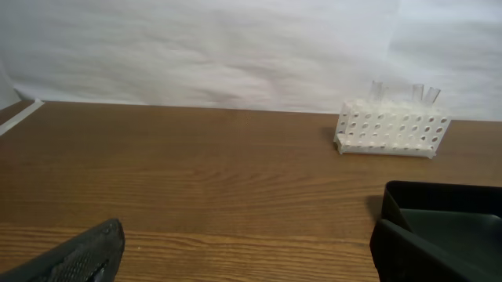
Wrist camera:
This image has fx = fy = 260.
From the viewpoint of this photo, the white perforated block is 0.44 m away.
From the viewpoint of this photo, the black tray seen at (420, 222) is 0.33 m away.
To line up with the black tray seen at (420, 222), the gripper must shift right.
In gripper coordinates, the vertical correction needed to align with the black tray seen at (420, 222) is 0.17 m down.
